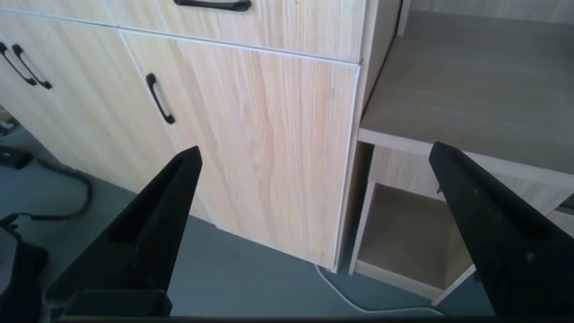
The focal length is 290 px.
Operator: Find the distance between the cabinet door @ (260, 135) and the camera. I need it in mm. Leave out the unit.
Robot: 596
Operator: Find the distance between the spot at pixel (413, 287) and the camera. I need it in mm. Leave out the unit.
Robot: 876
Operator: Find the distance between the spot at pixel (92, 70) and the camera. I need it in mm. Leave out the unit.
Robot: 721
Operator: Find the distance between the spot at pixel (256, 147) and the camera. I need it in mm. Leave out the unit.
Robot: 633
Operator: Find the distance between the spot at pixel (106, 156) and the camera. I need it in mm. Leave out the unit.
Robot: 1197
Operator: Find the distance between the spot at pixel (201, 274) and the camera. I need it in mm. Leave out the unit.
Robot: 1024
